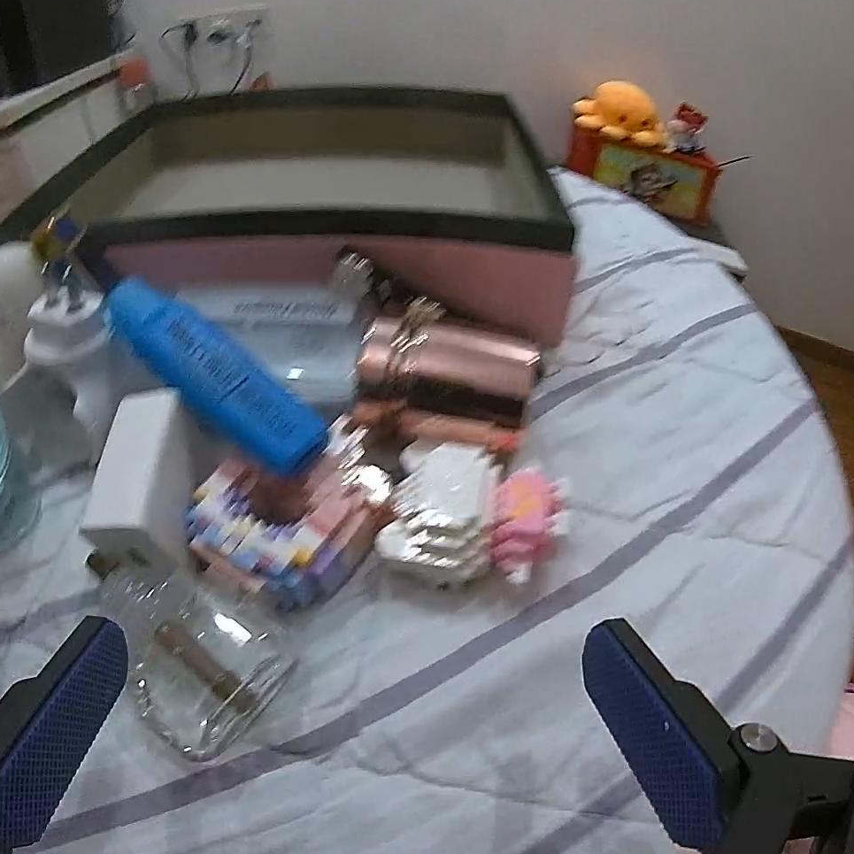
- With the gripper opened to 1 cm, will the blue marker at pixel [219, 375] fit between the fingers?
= No
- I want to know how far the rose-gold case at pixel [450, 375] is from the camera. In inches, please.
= 6.5
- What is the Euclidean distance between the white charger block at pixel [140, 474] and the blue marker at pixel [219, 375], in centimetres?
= 3.9
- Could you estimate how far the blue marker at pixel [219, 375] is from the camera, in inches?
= 6.4
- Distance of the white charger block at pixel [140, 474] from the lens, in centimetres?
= 14.7
